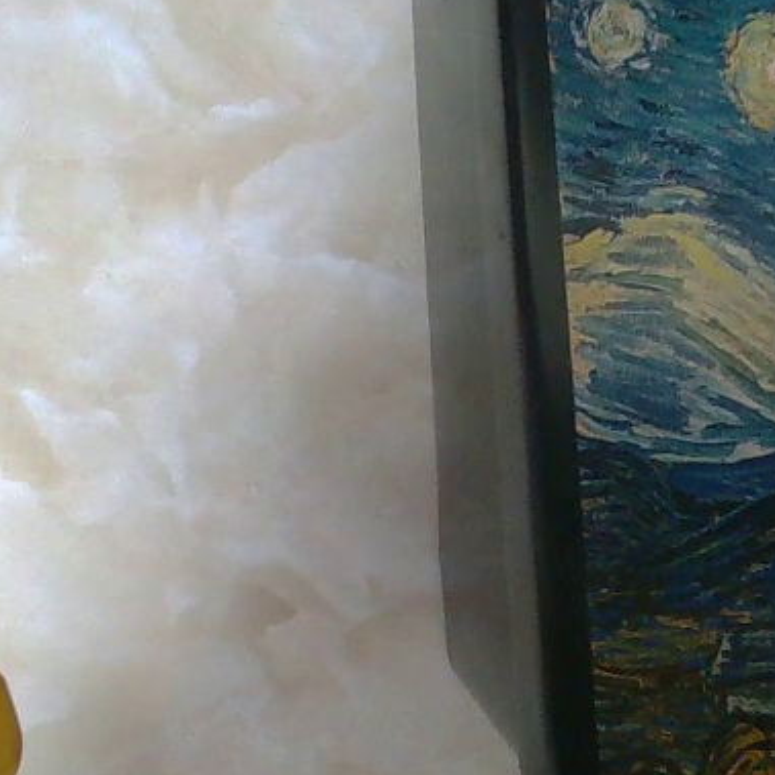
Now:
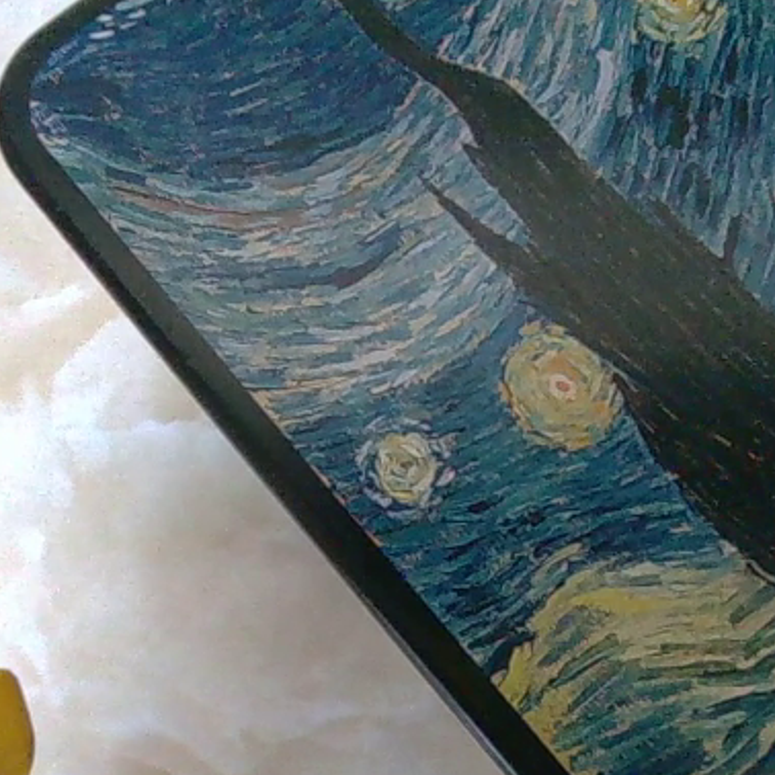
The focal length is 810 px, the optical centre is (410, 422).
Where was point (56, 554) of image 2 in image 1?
[209, 368]
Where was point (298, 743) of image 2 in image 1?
[421, 597]
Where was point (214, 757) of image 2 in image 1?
[337, 597]
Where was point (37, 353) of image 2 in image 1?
[220, 161]
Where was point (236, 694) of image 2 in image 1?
[369, 539]
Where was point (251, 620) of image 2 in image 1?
[395, 470]
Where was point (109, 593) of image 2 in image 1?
[257, 417]
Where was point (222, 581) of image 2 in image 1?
[372, 427]
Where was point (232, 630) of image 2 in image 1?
[375, 477]
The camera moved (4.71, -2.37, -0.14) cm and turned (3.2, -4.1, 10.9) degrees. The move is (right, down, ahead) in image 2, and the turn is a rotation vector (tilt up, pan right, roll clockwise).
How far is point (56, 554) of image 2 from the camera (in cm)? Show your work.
In image 1: (209, 368)
Lens distortion: small
With the camera's turn undone = (209, 368) rotated by (-3.2, 4.1, -10.9) degrees = (267, 446)
Parallax in x = 267 − 56 = 211 px
Pixels from centre = 267 − 410 = -143 px
Depth = (focal length × move right − pixels from centre × move ahead) ÷ parallax = (810 × 4.71 − (-143) × (-0.14)) ÷ 211 = (3815.1 − 20.02) ÷ 211 = 3795.08 ÷ 211 = 18.0 cm
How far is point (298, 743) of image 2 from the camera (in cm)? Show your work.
In image 1: (421, 597)
Lens distortion: small
With the camera's turn undone = (421, 597) rotated by (-3.2, 4.1, -10.9) degrees = (517, 635)
Parallax in x = 517 − 298 = 219 px
Pixels from centre = 517 − 410 = 107 px
Depth = (focal length × move right − pixels from centre × move ahead) ÷ parallax = (810 × 4.71 − 107 × (-0.14)) ÷ 219 = (3815.1 − (-14.98)) ÷ 219 = 3830.08 ÷ 219 = 17.5 cm
